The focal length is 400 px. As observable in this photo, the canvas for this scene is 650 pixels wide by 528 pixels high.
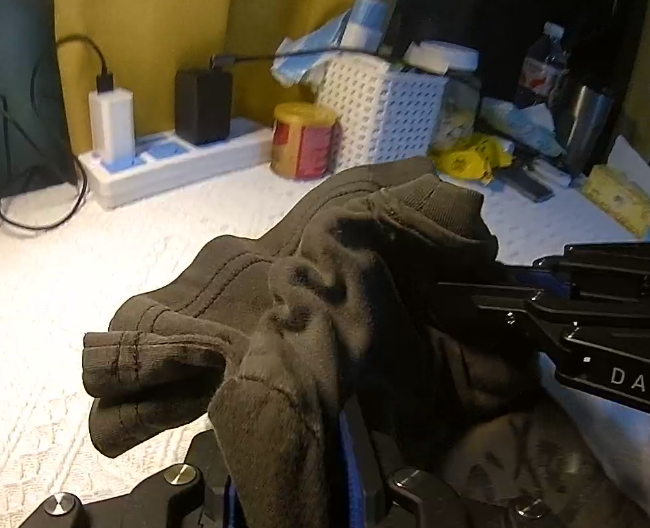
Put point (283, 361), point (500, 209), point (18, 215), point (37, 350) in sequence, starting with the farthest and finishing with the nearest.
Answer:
point (500, 209), point (18, 215), point (37, 350), point (283, 361)

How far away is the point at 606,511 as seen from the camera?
12.6 cm

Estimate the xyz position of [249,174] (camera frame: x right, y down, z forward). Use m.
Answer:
(-0.068, -0.084, 0.360)

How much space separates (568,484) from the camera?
0.137 meters

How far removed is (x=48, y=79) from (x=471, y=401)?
37.3cm

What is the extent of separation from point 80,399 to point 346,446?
0.460 feet

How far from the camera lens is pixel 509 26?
0.606m

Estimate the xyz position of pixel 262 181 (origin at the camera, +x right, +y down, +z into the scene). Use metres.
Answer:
(-0.055, -0.074, 0.352)

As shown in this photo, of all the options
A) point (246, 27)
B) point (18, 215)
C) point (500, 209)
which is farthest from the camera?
point (500, 209)

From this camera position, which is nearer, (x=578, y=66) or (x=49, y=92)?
(x=49, y=92)

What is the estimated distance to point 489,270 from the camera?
0.153 meters

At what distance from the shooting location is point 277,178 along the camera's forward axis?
1.188 ft

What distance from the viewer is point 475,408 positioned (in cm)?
15.6

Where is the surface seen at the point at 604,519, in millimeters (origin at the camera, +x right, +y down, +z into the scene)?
(133, 112, 123)

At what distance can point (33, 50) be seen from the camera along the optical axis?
0.738ft

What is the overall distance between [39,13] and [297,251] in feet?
0.970

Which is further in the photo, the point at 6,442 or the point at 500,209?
the point at 500,209

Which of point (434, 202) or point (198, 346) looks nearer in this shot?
point (198, 346)

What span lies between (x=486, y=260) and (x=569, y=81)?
0.524 meters

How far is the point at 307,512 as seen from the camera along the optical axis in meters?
0.074

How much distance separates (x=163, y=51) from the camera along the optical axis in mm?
289

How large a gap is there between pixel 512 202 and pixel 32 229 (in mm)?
463

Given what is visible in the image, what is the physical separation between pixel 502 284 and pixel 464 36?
61.9 centimetres
